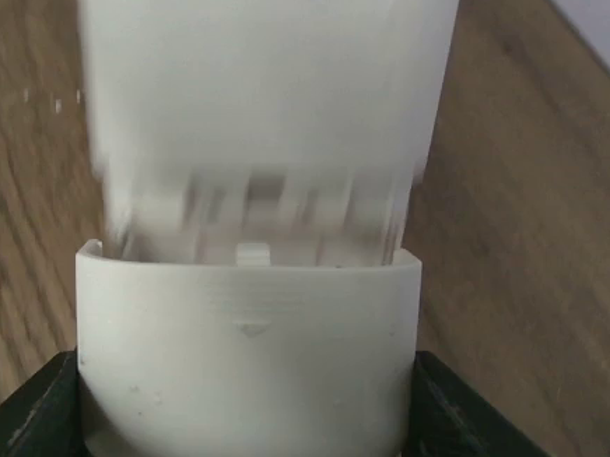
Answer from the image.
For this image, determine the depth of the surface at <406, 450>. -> 9.4 cm, roughly.
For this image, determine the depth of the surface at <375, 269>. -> 8.2 cm, roughly.
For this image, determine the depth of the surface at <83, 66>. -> 28.6 cm, roughly.
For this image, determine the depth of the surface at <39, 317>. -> 22.9 cm, roughly.
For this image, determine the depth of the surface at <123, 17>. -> 6.8 cm, roughly.
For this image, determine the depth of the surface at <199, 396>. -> 8.1 cm, roughly.
